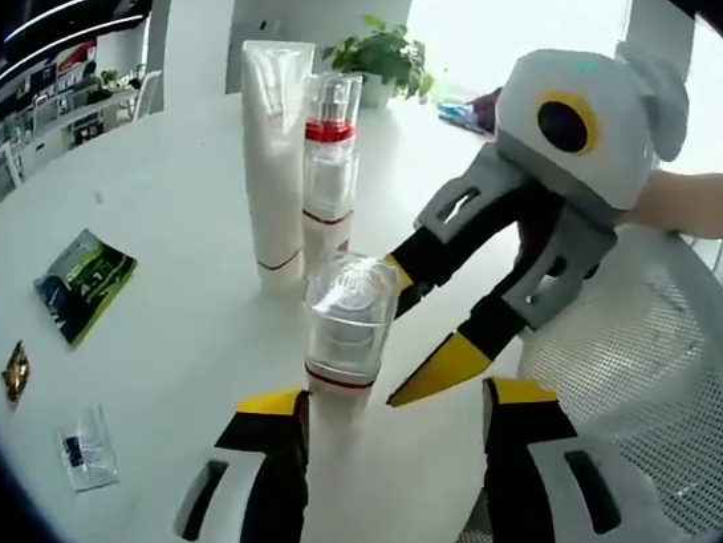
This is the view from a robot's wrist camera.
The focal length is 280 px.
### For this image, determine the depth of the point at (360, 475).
About 13.7 cm

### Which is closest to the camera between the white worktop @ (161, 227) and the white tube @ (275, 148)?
The white tube

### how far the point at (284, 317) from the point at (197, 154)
About 40.7 cm

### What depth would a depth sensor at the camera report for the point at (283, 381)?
About 17.8 cm

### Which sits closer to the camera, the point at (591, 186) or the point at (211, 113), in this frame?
The point at (591, 186)

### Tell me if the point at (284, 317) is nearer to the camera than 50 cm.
Yes

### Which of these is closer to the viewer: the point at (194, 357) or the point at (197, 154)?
The point at (194, 357)

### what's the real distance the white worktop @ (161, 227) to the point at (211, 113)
About 60.8 cm

